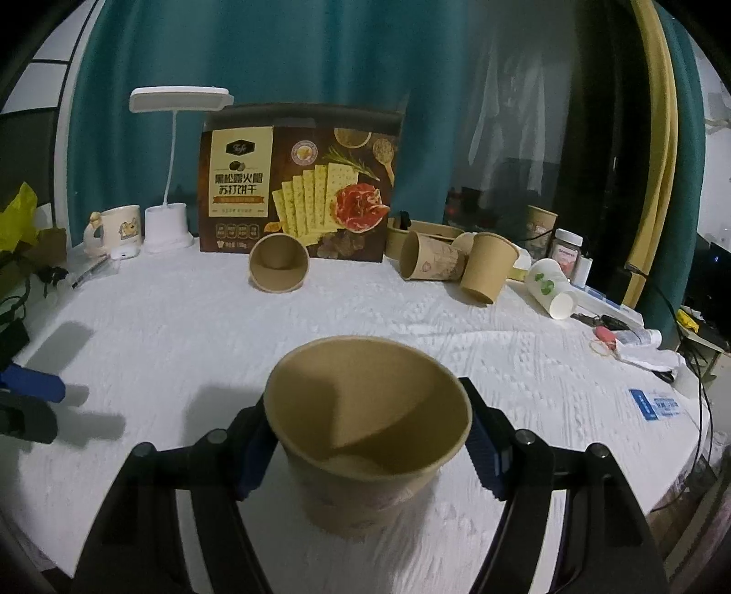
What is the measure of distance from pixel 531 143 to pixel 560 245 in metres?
0.942

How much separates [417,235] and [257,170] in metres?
0.271

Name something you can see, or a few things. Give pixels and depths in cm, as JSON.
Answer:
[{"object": "tipped cup", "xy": [279, 265], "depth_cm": 37.5}, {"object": "desk", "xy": [183, 329], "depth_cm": 23.9}, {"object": "box", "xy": [299, 183], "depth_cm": 40.0}]

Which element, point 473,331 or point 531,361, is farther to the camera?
point 473,331

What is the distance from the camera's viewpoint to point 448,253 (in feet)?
1.316

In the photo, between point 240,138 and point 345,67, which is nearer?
point 240,138

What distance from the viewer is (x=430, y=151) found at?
0.469 meters

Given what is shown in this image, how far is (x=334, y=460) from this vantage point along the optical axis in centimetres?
14.0

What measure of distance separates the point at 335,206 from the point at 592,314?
48.8 centimetres

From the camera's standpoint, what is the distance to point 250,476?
6.8 centimetres

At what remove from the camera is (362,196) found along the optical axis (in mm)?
421

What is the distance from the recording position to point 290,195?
40.8 cm

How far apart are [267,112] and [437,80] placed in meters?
0.311

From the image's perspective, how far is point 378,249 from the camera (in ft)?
1.526

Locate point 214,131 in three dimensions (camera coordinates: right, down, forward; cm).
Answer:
(-25.3, -28.4, 34.1)

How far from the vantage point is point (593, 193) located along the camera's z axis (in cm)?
76.9

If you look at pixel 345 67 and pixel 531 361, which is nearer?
pixel 531 361

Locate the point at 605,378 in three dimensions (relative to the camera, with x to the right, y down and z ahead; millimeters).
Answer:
(278, 86, 234)
